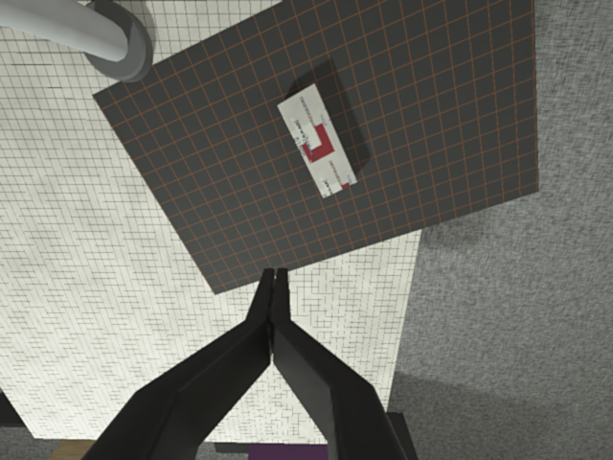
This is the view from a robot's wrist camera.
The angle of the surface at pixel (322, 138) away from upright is 90°.
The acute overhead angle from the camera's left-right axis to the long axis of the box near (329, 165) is 63°.
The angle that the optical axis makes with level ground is 68°.
